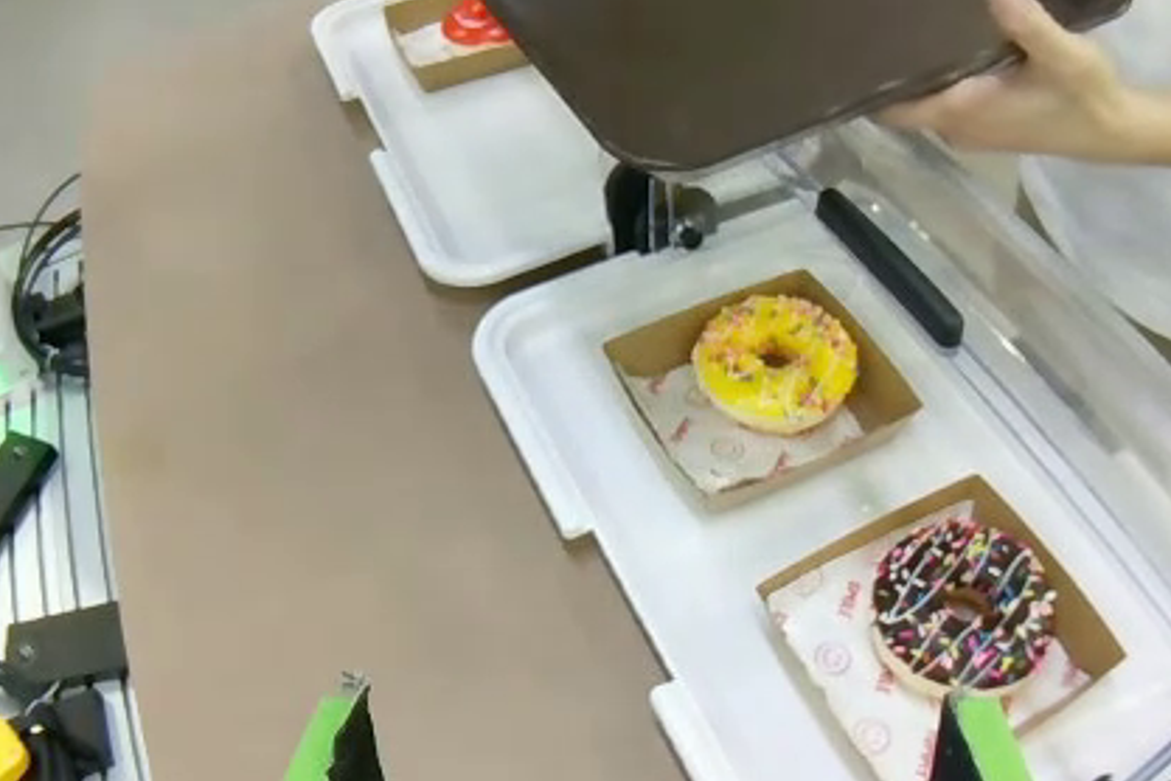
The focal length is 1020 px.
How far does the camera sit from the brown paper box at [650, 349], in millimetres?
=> It's about 608 millimetres away.
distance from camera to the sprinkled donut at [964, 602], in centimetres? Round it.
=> 46 centimetres or so.
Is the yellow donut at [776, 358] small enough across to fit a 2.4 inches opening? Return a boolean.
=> false
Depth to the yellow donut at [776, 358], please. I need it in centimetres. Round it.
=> Its depth is about 59 centimetres.
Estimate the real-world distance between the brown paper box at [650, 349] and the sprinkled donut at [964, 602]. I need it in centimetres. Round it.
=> roughly 24 centimetres
